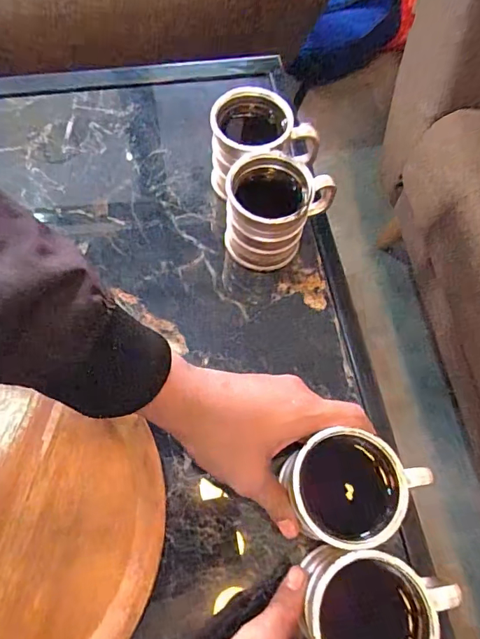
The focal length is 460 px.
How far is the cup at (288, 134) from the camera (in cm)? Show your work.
Edges: (225, 93), (225, 200)
Physical span ≈ 10.6 cm
Apparent span = 200 − 93 = 107 px
Distance from the camera = focal length × physical span / apparent span = 460 × 10.6 / 107 = 45.6 cm
